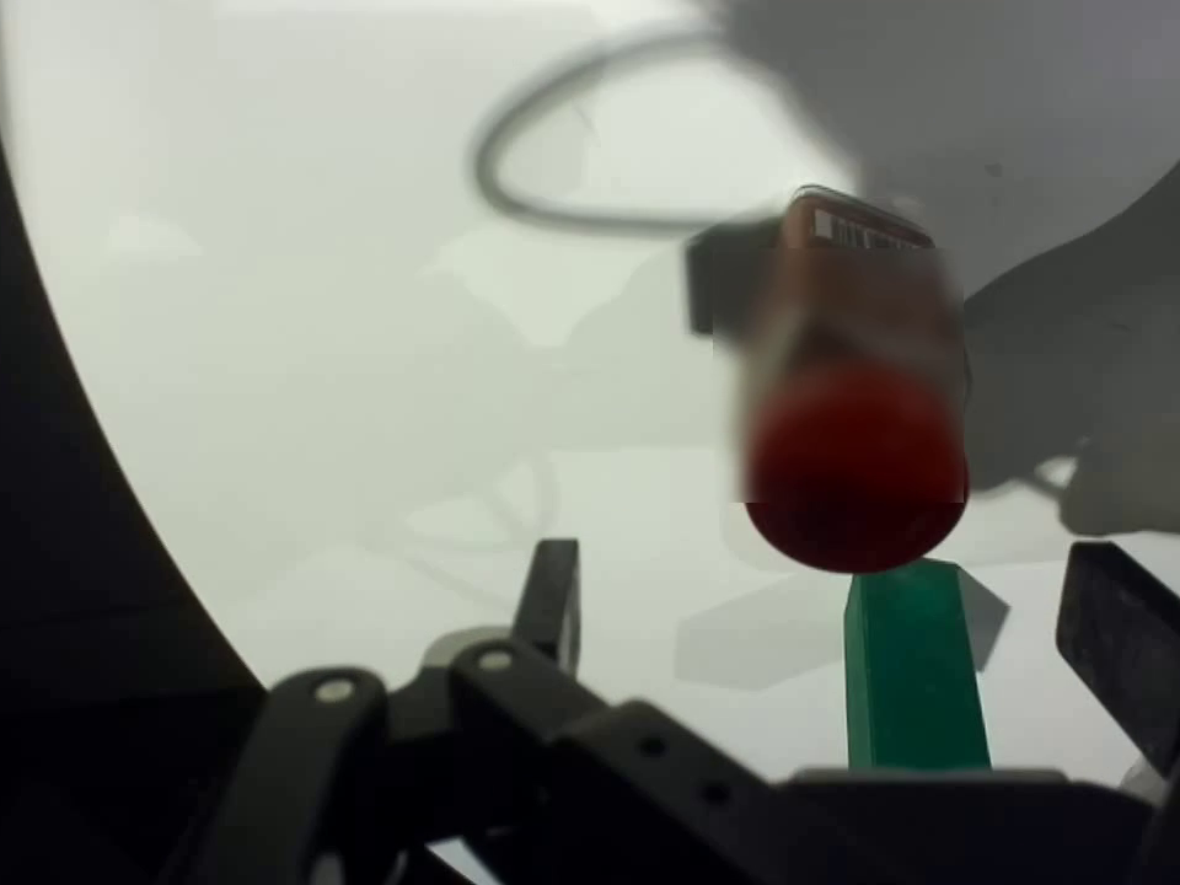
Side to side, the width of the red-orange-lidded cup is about 4.7 cm.
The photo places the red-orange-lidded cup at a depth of 18.2 cm.
